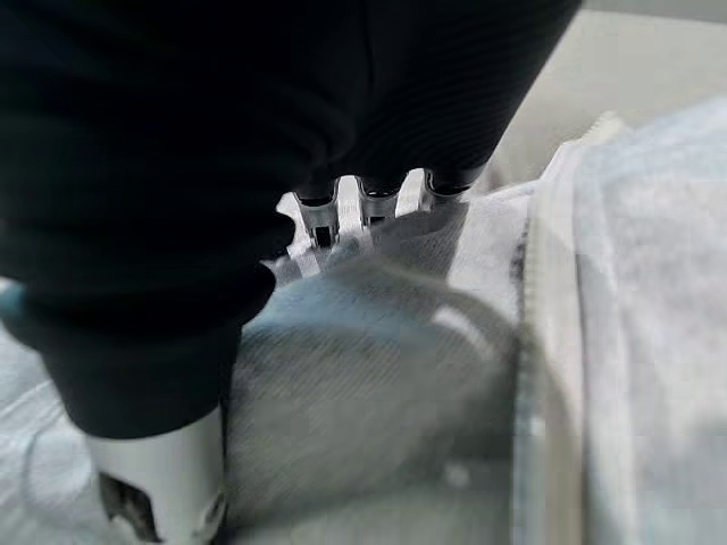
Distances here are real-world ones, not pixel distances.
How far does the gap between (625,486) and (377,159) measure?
0.098 metres

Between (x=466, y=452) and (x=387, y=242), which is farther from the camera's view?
(x=387, y=242)

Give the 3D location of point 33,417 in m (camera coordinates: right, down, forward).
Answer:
(-0.104, 0.042, 0.119)

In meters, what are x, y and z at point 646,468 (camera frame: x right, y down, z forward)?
(0.069, 0.041, 0.083)

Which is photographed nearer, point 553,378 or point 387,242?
point 553,378

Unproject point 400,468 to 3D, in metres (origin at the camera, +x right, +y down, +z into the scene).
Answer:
(0.013, 0.042, 0.085)

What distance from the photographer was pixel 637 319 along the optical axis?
0.111m

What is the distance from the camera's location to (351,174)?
0.340 ft

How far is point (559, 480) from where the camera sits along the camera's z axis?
8.0cm

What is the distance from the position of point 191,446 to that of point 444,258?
3.71 inches

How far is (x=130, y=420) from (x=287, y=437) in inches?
1.52

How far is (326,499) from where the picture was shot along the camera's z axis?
8.5 centimetres

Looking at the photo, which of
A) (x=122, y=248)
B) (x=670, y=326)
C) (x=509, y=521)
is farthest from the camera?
(x=670, y=326)

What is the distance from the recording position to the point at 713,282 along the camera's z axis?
10.4 cm

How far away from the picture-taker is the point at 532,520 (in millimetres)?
77

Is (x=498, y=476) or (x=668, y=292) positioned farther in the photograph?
(x=668, y=292)

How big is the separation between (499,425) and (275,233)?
71mm

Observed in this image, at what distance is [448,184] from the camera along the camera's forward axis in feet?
0.382

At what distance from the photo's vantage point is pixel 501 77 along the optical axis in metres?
0.070

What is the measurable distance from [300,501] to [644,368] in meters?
0.099

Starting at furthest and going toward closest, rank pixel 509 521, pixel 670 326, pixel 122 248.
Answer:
pixel 670 326, pixel 509 521, pixel 122 248

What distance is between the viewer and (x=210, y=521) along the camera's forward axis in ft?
0.285
